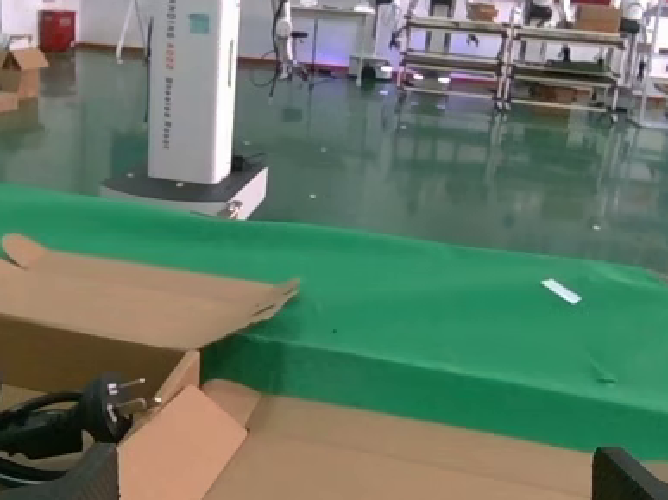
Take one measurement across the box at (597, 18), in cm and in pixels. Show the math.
Real size ≈ 35.6 cm
Endpoints: (576, 16), (621, 21)
Size in the image = √((621 - 576)² + (21 - 16)²) = 45 px
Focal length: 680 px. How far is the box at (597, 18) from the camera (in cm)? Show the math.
Distance from the camera = focal length × real size / size in the image = 680 × 35.6 / 45 = 538.0 cm
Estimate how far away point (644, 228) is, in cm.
328.1
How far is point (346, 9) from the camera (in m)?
6.301
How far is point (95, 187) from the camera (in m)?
3.338
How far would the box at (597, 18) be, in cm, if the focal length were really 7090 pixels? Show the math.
Distance from the camera = focal length × real size / size in the image = 7090 × 35.6 / 45 = 5609.0 cm
